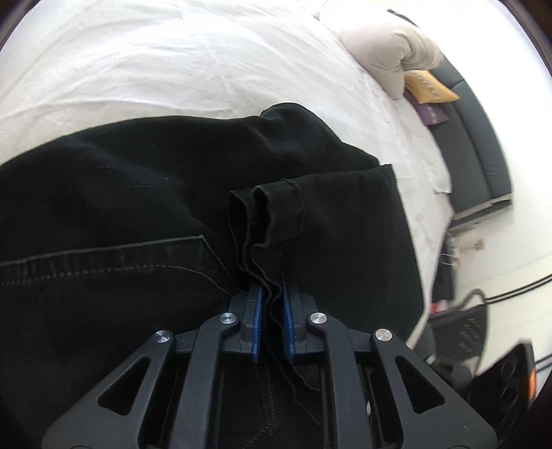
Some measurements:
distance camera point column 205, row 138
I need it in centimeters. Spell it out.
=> eleven centimetres
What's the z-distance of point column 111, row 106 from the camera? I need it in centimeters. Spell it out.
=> eight centimetres
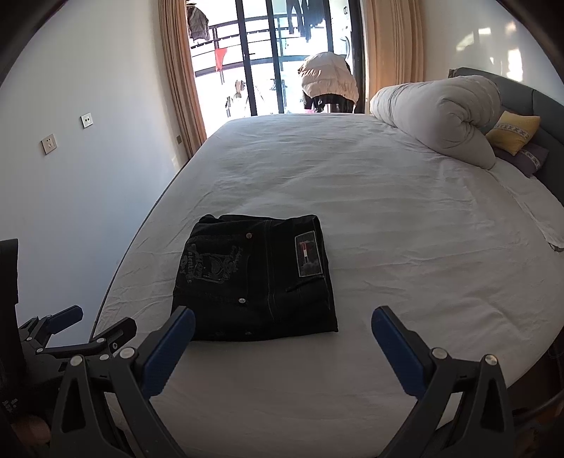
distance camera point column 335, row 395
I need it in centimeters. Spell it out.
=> twenty-two centimetres
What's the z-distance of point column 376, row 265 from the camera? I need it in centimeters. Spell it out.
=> thirty-seven centimetres
